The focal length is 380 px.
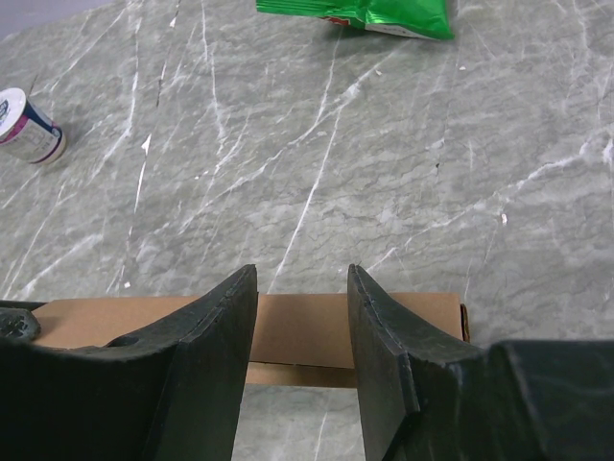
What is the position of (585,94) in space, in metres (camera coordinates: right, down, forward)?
(0.219, -0.108, 0.301)

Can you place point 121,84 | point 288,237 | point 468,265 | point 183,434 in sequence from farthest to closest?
point 121,84 → point 288,237 → point 468,265 → point 183,434

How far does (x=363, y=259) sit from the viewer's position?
0.30 metres

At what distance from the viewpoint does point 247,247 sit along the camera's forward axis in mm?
330

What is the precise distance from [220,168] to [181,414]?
1.070ft

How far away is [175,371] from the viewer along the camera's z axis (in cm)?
6.5

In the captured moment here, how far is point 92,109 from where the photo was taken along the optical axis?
1.541ft

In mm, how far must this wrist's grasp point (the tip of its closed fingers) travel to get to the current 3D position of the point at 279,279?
164

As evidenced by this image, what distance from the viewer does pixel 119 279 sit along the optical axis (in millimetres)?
355

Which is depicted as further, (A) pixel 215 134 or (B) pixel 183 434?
(A) pixel 215 134

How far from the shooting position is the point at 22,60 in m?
0.56

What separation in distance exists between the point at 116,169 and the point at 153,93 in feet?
0.34

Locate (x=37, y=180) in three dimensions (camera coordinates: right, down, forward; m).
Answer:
(-0.330, -0.058, 0.446)

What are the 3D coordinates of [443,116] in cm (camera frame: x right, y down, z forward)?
(11.3, -9.8, 32.8)

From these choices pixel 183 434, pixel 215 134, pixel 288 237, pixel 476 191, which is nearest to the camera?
pixel 183 434

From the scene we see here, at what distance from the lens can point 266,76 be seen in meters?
0.41

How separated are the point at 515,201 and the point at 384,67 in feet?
0.59

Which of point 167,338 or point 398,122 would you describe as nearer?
point 167,338

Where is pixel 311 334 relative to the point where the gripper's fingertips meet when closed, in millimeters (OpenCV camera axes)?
(4, 24, 3)

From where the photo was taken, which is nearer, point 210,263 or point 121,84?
point 210,263

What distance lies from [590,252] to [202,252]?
302 millimetres

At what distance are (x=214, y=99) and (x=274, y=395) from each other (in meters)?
0.31

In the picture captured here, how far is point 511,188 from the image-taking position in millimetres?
287

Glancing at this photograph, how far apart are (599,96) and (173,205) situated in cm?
38.3

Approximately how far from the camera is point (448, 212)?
293mm

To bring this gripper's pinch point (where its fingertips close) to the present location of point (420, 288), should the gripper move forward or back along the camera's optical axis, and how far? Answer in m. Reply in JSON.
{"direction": "forward", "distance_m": 0.127}

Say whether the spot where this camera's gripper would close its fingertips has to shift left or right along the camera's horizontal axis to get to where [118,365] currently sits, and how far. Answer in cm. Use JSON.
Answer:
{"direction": "left", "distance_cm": 2.0}
